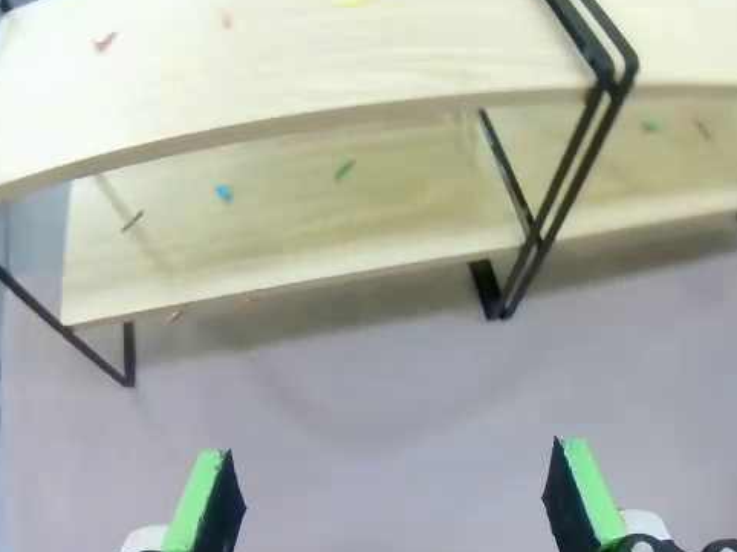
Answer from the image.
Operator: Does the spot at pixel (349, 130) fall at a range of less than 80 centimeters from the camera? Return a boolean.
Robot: True
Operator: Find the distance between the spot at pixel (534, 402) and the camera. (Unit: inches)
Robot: 21.6 inches or so.
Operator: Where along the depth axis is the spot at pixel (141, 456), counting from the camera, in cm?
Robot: It's 51.9 centimeters away.
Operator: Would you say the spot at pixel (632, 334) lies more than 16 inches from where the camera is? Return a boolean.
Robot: True
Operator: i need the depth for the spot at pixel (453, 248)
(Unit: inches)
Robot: That's 17.6 inches.
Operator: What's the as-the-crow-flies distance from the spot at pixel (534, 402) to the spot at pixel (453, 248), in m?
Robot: Close to 0.210 meters.
